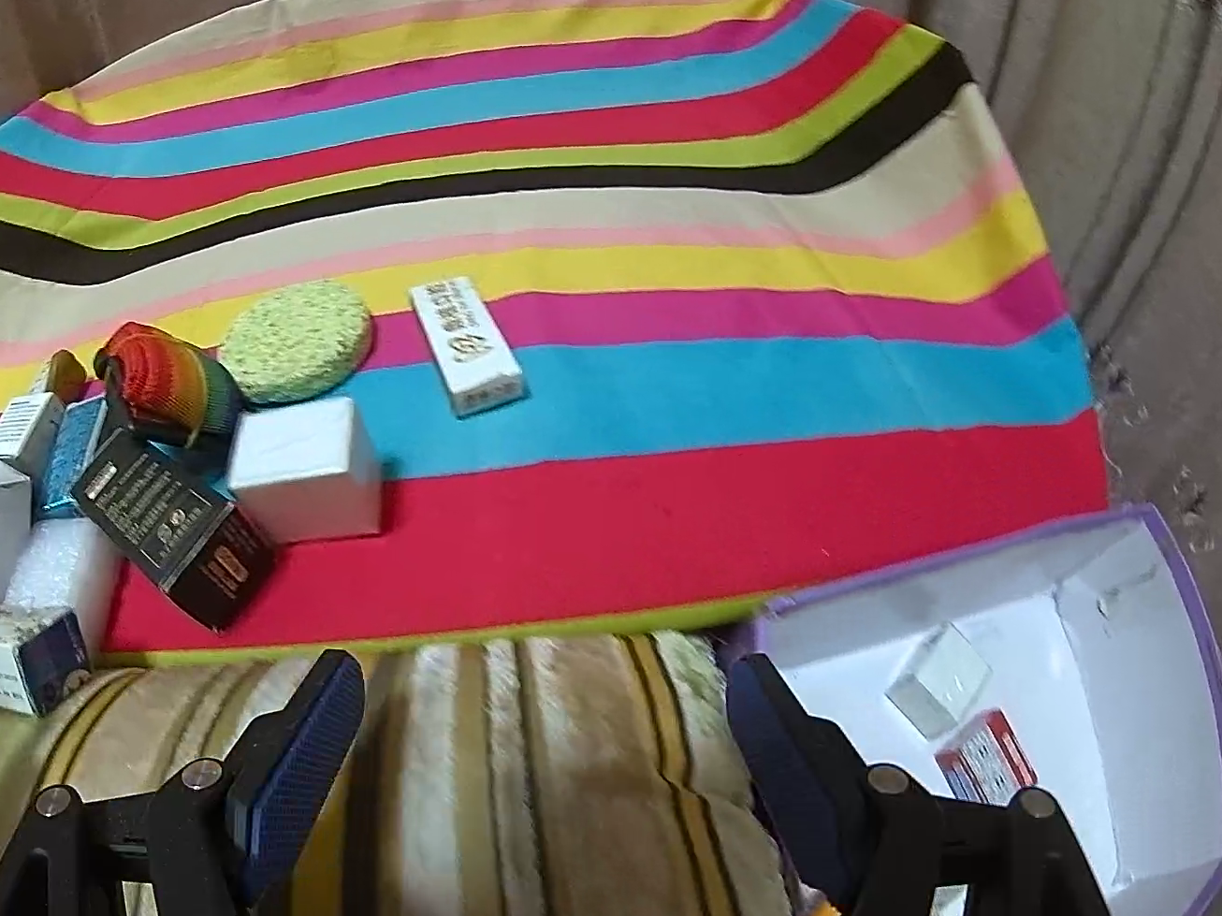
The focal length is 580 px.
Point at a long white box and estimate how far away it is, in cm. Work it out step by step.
Location: (468, 348)
Endpoints: (434, 356), (498, 331)
Span in pixels = sqrt((498 - 434)^2 + (356 - 331)^2) = 69 px
True span ≈ 2.9 cm
Depth = focal length * true span / span in pixels = 580 * 2.9 / 69 = 24.4 cm
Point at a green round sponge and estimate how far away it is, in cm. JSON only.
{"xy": [298, 341], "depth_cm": 24.2}
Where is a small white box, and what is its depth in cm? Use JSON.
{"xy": [940, 676], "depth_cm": 23.5}
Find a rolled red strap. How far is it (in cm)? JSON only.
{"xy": [173, 390], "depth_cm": 18.3}
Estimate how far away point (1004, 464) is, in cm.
21.9
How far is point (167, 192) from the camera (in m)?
0.384
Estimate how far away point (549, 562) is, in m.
0.197
